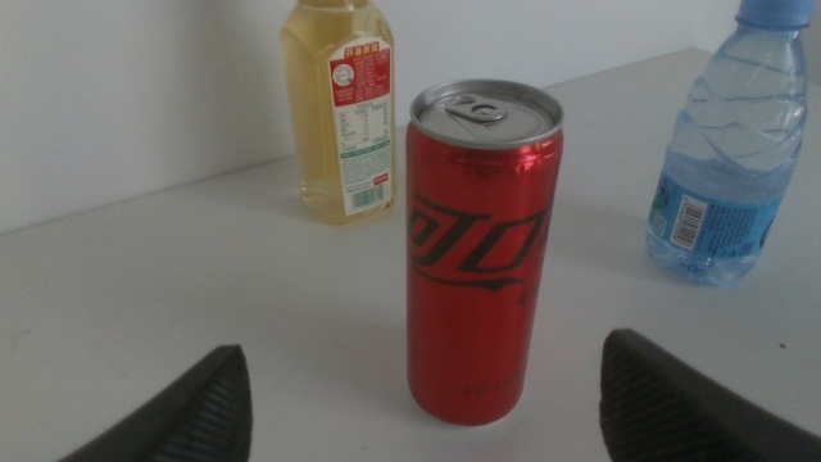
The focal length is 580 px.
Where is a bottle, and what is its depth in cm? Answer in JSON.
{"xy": [335, 34], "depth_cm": 33.2}
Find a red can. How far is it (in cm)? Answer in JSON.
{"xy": [485, 136], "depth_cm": 18.7}
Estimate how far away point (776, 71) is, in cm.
28.1
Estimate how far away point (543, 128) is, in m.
0.19
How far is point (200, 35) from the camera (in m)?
0.41
